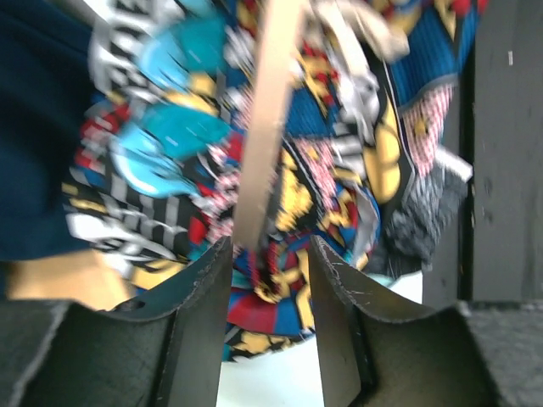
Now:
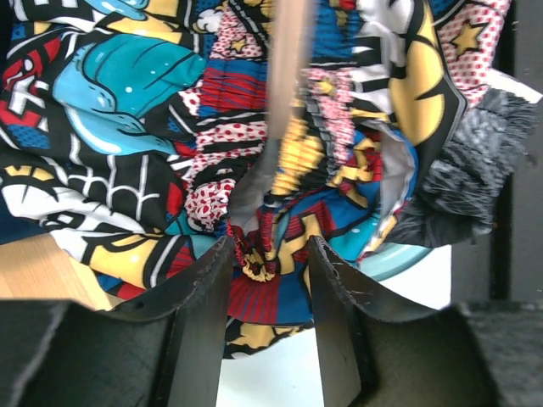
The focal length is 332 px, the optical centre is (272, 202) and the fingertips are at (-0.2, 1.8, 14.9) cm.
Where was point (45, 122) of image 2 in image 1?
[104, 167]
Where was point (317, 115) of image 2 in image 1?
[308, 173]
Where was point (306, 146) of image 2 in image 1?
[300, 194]
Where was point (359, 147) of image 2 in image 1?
[342, 199]
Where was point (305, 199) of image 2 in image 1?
[300, 239]
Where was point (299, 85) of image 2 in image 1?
[292, 148]
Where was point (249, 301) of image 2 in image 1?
[252, 314]
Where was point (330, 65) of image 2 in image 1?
[316, 138]
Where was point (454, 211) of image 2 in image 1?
[407, 252]
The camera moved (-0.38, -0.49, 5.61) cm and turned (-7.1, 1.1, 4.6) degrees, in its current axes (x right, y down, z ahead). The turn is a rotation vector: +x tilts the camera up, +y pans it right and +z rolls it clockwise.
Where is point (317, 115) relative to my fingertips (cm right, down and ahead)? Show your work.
Same point in image 1: (308, 173)
Lens distortion: small
Without the rotation = (308, 173) rotated by (7.1, -1.1, -4.6) degrees = (298, 128)
Parallax in x = 298 - 317 = -19 px
Pixels from centre = 298 - 272 = 26 px
Depth = (focal length * move right - pixels from centre * move ahead) / parallax = (332 * (-0.38) - 26 * 5.61) / (-19) = (-126.16 - 145.86) / (-19) = -272.02 / (-19) = 14.3 cm
Right of the camera = (x - centre x) * depth / focal length = (317 - 272) * 14.3 / 332 = 1.9 cm
Down from the camera = (y - centre y) * depth / focal length = (115 - 202) * 14.3 / 332 = -3.7 cm
Offset = (right, down, depth) - fingertips = (1.9, -3.7, 14.3) - (-0.2, 1.8, 14.9) = (2.1, -5.5, -0.6) cm
Between the fingers? no
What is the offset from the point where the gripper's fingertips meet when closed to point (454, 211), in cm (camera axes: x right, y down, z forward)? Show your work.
Same point in image 1: (407, 252)
Lens distortion: small
Without the rotation = (407, 252) rotated by (7.1, -1.1, -4.6) degrees = (400, 200)
Parallax in x = 400 - 454 = -54 px
Pixels from centre = 400 - 272 = 128 px
Depth = (focal length * move right - pixels from centre * move ahead) / parallax = (332 * (-0.38) - 128 * 5.61) / (-54) = (-126.16 - 718.08) / (-54) = -844.24 / (-54) = 15.6 cm
Right of the camera ≈ 8.7 cm
Down from the camera ≈ 0.5 cm
Offset = (right, down, depth) - fingertips = (8.7, 0.5, 15.6) - (-0.2, 1.8, 14.9) = (8.9, -1.3, 0.7) cm
Between the fingers? no
